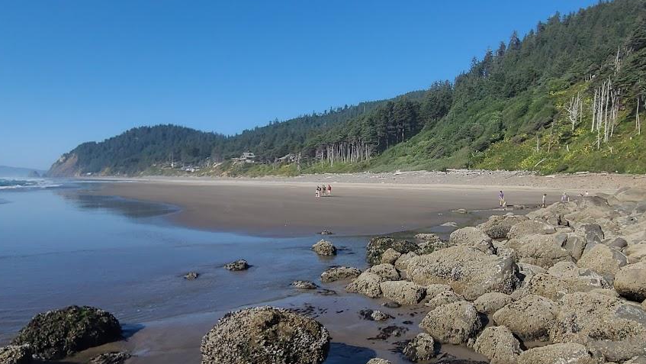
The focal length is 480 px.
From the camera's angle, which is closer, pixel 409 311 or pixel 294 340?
pixel 294 340

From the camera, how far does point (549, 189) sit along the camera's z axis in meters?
43.1

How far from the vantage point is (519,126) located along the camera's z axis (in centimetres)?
7682

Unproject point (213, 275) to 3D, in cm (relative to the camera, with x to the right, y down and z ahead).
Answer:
(-325, 282, 1424)

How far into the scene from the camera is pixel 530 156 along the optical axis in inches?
2422

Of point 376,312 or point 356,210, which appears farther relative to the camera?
point 356,210

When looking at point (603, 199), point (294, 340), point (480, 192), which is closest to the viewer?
point (294, 340)

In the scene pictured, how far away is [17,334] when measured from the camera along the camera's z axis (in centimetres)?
868

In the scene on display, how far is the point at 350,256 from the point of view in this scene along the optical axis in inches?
677

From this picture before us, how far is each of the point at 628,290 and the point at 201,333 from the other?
27.1 ft

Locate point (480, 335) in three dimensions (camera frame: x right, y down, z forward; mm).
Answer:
(2746, 2690, 8264)

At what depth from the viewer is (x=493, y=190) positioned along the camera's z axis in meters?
44.7

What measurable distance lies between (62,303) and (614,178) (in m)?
45.8

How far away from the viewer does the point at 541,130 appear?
70.4 meters

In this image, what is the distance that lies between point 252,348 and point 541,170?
53.3 metres

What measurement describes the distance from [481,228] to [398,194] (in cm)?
2876

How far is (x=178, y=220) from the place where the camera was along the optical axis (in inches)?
1170

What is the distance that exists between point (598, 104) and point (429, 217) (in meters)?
47.2

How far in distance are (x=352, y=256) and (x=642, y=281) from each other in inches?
383

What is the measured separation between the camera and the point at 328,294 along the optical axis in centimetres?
1205

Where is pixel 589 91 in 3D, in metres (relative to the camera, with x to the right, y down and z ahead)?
(40.96, -13.69, 75.42)

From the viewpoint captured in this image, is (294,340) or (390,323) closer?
(294,340)

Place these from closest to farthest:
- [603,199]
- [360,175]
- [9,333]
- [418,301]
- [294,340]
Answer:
[294,340], [9,333], [418,301], [603,199], [360,175]
